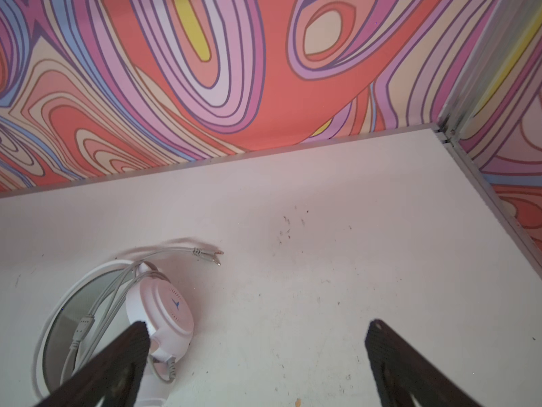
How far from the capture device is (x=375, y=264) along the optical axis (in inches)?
13.17

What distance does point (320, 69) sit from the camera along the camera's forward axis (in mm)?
402

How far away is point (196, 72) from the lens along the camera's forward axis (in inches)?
15.36

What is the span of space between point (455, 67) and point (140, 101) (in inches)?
22.45

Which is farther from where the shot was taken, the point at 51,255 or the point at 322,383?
the point at 51,255

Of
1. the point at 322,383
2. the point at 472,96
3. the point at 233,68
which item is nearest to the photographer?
the point at 322,383

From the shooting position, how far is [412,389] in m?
0.07

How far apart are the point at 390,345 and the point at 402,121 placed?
51.2 cm

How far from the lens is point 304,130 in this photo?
1.615ft

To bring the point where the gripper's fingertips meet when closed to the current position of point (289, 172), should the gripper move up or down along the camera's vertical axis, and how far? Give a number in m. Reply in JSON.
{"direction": "up", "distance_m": 0.107}

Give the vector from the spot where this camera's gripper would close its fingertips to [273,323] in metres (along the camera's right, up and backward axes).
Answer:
(0.009, -0.100, -0.213)

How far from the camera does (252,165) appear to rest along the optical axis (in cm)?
47.1

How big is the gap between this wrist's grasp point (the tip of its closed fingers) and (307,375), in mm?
232

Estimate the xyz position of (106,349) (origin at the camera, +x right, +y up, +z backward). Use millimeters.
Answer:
(-54, -44, -71)

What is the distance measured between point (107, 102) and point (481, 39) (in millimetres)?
646

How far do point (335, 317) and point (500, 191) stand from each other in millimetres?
369

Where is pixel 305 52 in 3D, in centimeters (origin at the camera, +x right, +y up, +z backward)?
(5.5, 23.4, -38.1)

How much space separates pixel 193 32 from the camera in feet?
1.13

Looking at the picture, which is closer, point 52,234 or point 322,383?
point 322,383

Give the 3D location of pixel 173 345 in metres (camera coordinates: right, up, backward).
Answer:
(-0.107, -0.144, -0.243)

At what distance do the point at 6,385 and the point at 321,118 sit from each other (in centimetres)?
64.7

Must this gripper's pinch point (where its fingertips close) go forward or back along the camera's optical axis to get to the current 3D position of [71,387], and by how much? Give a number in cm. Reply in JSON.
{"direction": "back", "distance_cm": 3.7}

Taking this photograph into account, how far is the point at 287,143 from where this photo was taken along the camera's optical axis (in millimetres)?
514

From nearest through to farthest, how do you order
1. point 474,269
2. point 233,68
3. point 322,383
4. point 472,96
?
point 322,383 < point 474,269 < point 233,68 < point 472,96

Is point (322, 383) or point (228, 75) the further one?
point (228, 75)

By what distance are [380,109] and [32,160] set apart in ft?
2.54

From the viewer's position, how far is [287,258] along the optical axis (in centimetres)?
35.3
